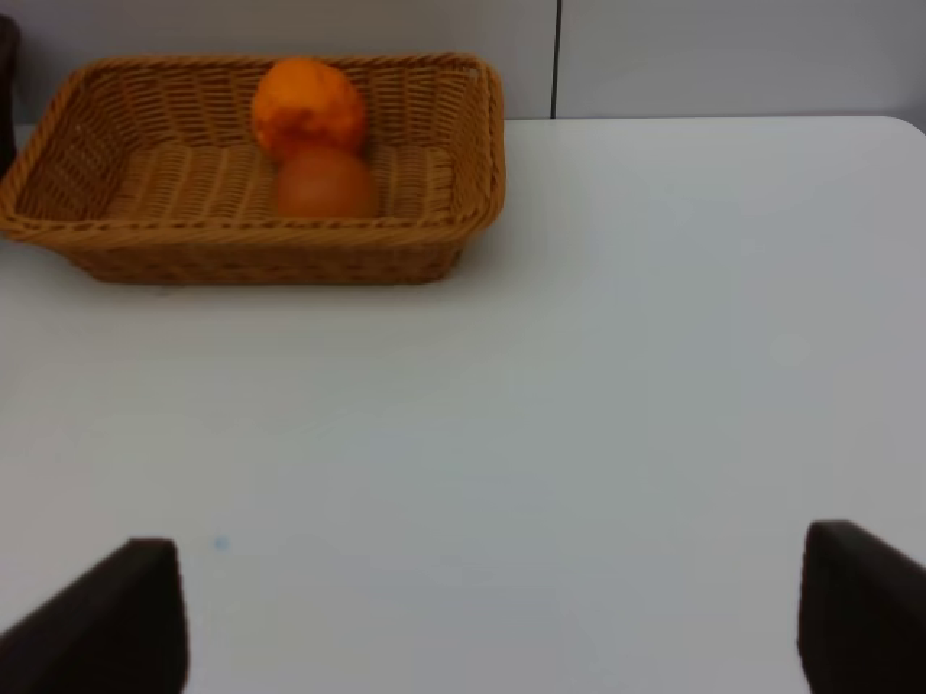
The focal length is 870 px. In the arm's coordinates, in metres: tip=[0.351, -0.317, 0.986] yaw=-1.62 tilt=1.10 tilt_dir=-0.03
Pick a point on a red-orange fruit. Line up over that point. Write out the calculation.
Red-orange fruit: pixel (326, 185)
Where the gripper would land: below the picture
Offset right in the picture ≈ -0.094 m
Offset up in the picture ≈ 0.369 m
Picture right, in the arm's axes = (cos(yaw), sin(yaw)) = (cos(-1.62), sin(-1.62)) = (-0.049, -0.999)
Picture up, in the arm's axes = (-sin(yaw), cos(yaw)) = (0.999, -0.049)
Move = offset right × picture right + offset up × picture up = -0.094 × (-0.049, -0.999) + 0.369 × (0.999, -0.049) = (0.373, 0.076) m
Target = tip + move = (0.351, -0.317) + (0.373, 0.076) = (0.724, -0.241) m
Distance to move = √(0.373² + 0.076²) = 0.381 m
Already lined up (within 0.02 m)? 0.381 ≥ 0.02, so no
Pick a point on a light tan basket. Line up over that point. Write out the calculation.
Light tan basket: pixel (246, 258)
Where the gripper would land: below the picture
Offset right in the picture ≈ -0.140 m
Offset up in the picture ≈ 0.325 m
Picture right, in the arm's axes = (cos(yaw), sin(yaw)) = (cos(-1.62), sin(-1.62)) = (-0.049, -0.999)
Picture up, in the arm's axes = (-sin(yaw), cos(yaw)) = (0.999, -0.049)
Move = offset right × picture right + offset up × picture up = -0.140 × (-0.049, -0.999) + 0.325 × (0.999, -0.049) = (0.332, 0.124) m
Target = tip + move = (0.351, -0.317) + (0.332, 0.124) = (0.683, -0.193) m
Distance to move = √(0.332² + 0.124²) = 0.354 m
Already lined up (within 0.02 m)? 0.354 ≥ 0.02, so no
